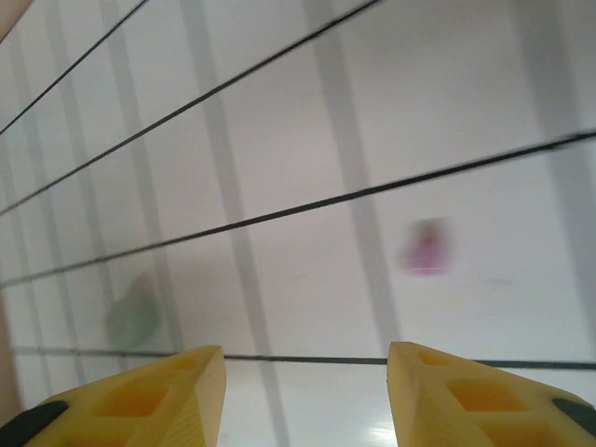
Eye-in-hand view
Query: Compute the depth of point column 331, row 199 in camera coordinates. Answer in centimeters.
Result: Roughly 22.6 cm from the viewpoint.
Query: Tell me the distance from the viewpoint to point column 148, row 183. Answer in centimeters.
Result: It's roughly 32.6 cm from the lens.
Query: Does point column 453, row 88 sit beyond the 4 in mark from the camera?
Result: Yes.
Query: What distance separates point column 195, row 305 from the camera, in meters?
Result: Around 0.307 m.
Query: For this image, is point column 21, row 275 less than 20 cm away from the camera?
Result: No.
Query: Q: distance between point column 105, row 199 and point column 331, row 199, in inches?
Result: Approximately 10.1 in.
